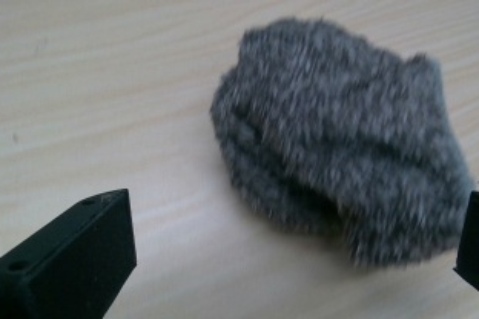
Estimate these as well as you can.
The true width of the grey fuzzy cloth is 12 centimeters.
